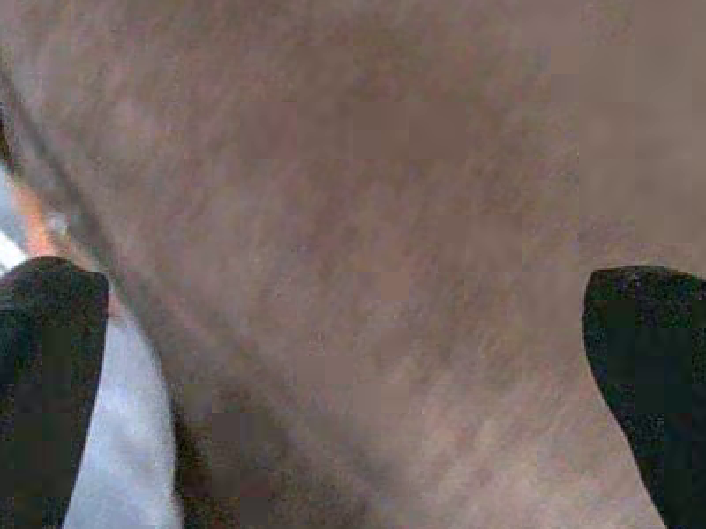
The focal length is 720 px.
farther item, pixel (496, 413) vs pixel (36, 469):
pixel (496, 413)
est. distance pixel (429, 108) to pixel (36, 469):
191 mm
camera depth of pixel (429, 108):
239 mm
